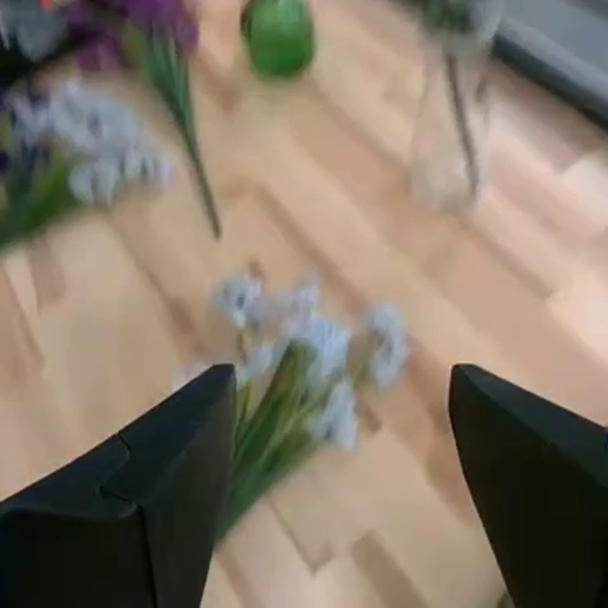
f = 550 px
Operator: In this picture, how far from the camera is the white blossom at pixel (335, 428) in inches? No need to be exact.
Robot: Around 14 inches.
Operator: How far above or below the gripper's pointing line is the white blossom at pixel (335, 428) in the wrist camera image in inches? No need to be exact.
Robot: Down 6 inches.
